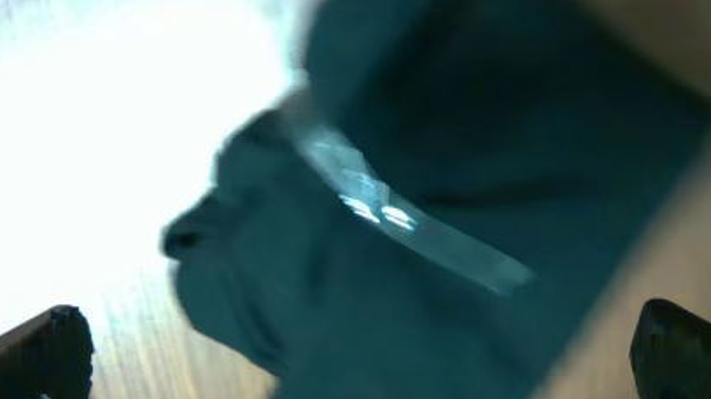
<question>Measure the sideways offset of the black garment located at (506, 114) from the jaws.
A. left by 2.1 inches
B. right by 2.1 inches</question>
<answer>B. right by 2.1 inches</answer>
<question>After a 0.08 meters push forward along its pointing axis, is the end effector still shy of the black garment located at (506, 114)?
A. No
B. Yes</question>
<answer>B. Yes</answer>
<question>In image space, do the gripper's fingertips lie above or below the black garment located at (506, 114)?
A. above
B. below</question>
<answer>B. below</answer>
